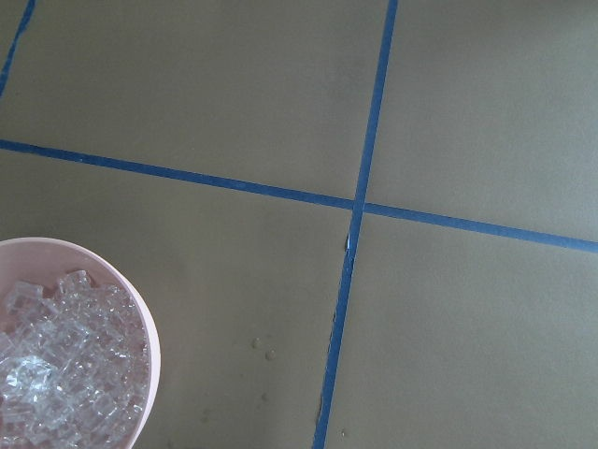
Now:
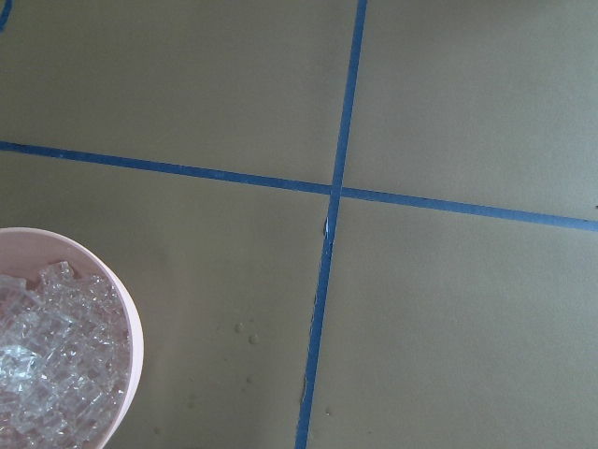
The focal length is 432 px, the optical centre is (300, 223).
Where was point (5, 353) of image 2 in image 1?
[21, 364]
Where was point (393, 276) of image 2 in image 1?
[415, 296]
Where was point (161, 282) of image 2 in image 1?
[178, 293]
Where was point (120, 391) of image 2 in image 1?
[135, 406]
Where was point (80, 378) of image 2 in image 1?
[96, 391]
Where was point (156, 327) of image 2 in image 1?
[172, 339]
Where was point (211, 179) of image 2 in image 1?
[232, 189]
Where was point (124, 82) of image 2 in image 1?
[146, 87]
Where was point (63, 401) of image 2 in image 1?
[77, 414]
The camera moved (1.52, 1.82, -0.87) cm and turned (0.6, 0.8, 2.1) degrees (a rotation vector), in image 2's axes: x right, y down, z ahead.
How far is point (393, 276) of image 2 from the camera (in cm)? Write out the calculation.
Match in image 1: (415, 296)
Lens distortion: small
With the camera's turn undone = (415, 296) rotated by (-0.6, -0.8, -2.1) degrees = (411, 296)
Parallax in y = 296 − 276 = 20 px
Pixels from centre = 296 − 223 = 73 px
Depth = (focal length × move down − pixels from centre × move ahead) / parallax = (432 × 1.82 − 73 × (-0.87)) / 20 = (786.24 − (-63.51)) / 20 = 849.75 / 20 = 42.5 cm
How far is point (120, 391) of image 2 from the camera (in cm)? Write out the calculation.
Match in image 1: (135, 406)
Lens distortion: small
With the camera's turn undone = (135, 406) rotated by (-0.6, -0.8, -2.1) degrees = (134, 418)
Parallax in y = 418 − 391 = 27 px
Pixels from centre = 418 − 223 = 195 px
Depth = (focal length × move down − pixels from centre × move ahead) / parallax = (432 × 1.82 − 195 × (-0.87)) / 27 = (786.24 − (-169.65)) / 27 = 955.89 / 27 = 35.4 cm
